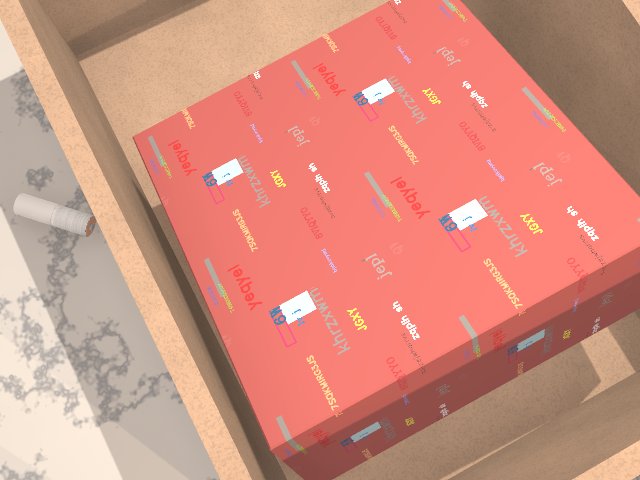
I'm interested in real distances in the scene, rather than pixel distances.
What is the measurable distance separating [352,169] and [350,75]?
0.198ft

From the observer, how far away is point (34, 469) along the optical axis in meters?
0.450

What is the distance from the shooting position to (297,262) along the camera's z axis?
351mm

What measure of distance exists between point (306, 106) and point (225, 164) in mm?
53

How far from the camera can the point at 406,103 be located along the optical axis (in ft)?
1.251

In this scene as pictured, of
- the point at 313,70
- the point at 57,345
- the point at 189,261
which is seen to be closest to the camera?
the point at 189,261

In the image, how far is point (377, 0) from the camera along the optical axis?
52.2 cm

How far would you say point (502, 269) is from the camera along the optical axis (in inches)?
12.85

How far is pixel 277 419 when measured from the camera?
0.316 m

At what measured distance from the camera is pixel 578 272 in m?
0.318

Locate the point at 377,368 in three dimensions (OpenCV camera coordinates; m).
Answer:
(0.024, 0.054, 0.317)

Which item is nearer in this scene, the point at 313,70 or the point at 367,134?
the point at 367,134

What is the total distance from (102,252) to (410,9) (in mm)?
243

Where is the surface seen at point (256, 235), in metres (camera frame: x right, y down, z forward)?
(-0.031, -0.002, 0.363)

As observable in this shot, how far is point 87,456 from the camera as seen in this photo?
45.2cm

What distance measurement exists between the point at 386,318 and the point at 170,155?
0.153m

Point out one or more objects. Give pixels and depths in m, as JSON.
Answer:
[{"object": "battery", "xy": [54, 214], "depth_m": 0.474}]

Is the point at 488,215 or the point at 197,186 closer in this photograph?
the point at 488,215
